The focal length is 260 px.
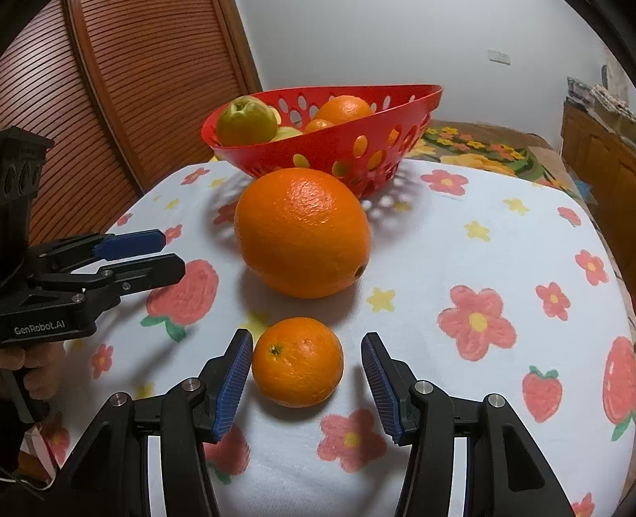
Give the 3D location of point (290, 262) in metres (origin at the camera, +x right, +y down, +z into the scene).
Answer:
(-0.014, 0.002, 0.131)

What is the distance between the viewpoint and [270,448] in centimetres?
10.9

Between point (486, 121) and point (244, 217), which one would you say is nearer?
point (244, 217)

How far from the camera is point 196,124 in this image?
2.854 ft

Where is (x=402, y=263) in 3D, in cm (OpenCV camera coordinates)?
(6.2, 0.4, 18.4)

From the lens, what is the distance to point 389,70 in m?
1.511

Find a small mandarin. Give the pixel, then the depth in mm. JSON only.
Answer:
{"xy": [297, 362], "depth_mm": 107}

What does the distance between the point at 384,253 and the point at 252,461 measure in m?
0.167

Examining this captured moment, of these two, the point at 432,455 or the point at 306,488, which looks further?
the point at 306,488

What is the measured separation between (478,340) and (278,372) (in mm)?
118

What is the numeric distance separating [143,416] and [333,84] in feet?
7.364

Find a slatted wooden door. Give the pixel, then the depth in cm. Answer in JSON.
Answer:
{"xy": [125, 96], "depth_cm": 54.0}

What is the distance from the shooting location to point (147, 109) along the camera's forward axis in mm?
643

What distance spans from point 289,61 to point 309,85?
28.2 centimetres

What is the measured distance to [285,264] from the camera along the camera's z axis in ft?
0.433

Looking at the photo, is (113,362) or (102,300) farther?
(113,362)

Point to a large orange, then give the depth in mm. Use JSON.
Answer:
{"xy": [303, 232], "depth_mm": 126}

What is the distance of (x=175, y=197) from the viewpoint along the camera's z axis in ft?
1.160

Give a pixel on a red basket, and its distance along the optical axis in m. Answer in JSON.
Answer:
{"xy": [380, 138], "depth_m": 0.158}

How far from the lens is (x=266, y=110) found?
0.208 metres

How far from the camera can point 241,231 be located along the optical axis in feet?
0.473
